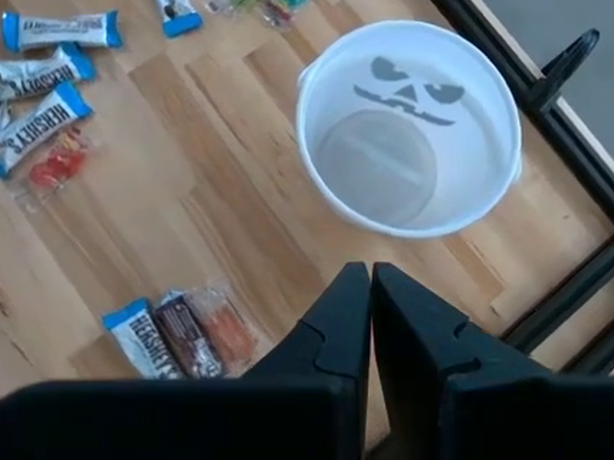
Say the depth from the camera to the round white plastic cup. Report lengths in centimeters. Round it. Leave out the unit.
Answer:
42
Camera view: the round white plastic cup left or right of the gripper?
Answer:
right
